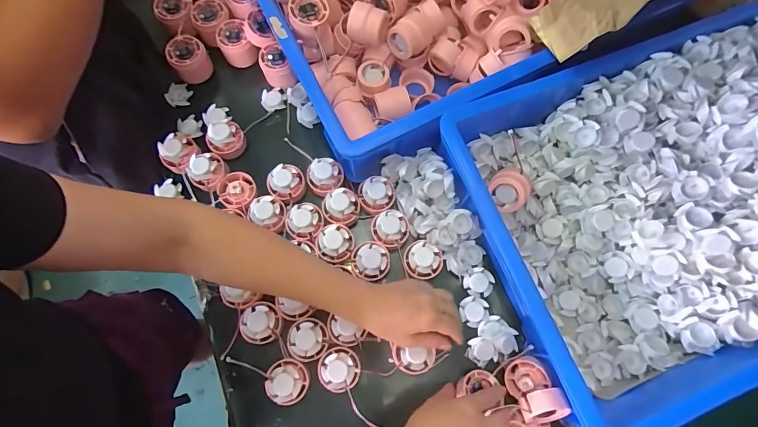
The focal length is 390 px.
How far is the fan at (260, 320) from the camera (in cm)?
52.5
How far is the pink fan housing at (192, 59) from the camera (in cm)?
63.3
